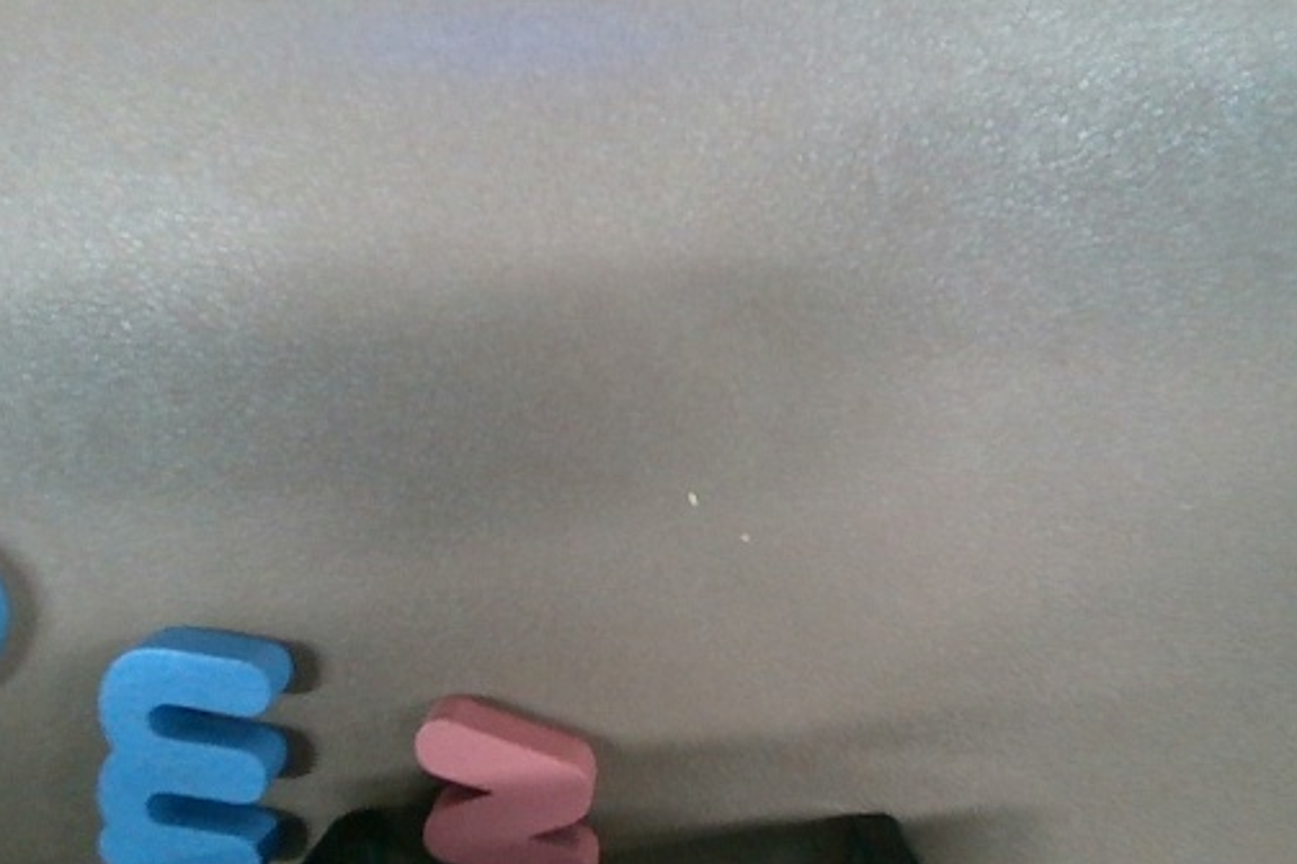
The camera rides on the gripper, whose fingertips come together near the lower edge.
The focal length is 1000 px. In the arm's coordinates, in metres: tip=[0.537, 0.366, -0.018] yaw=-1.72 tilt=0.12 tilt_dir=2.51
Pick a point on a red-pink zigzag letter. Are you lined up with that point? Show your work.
Red-pink zigzag letter: at (509, 818)
Going straight down, the gripper lands at: (618, 842)
Error right in the picture ≈ -0.013 m
Error up in the picture ≈ 0.016 m
Picture right, in the arm's axes = (cos(yaw), sin(yaw)) = (cos(-1.72), sin(-1.72)) = (-0.149, -0.989)
Picture up, in the arm's axes = (-sin(yaw), cos(yaw)) = (0.989, -0.149)
Move = error right × picture right + error up × picture up = -0.013 × (-0.149, -0.989) + 0.016 × (0.989, -0.149) = (0.018, 0.010) m
New position = tip + move = (0.537, 0.366) + (0.018, 0.010) = (0.555, 0.376) m
Length of the move = √(0.018² + 0.010²) = 0.021 m
Lined up (within 0.02 m)? 0.021 ≥ 0.02, so no
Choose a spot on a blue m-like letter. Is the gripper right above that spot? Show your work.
Blue m-like letter: at (186, 751)
Going straight down, the gripper lands at: (618, 842)
Error right in the picture ≈ -0.058 m
Error up in the picture ≈ 0.027 m
Picture right, in the arm's axes = (cos(yaw), sin(yaw)) = (cos(-1.72), sin(-1.72)) = (-0.149, -0.989)
Picture up, in the arm's axes = (-sin(yaw), cos(yaw)) = (0.989, -0.149)
Move = error right × picture right + error up × picture up = -0.058 × (-0.149, -0.989) + 0.027 × (0.989, -0.149) = (0.035, 0.053) m
New position = tip + move = (0.537, 0.366) + (0.035, 0.053) = (0.572, 0.419) m
Length of the move = √(0.035² + 0.053²) = 0.064 m
Lined up (within 0.02 m)? 0.064 ≥ 0.02, so no
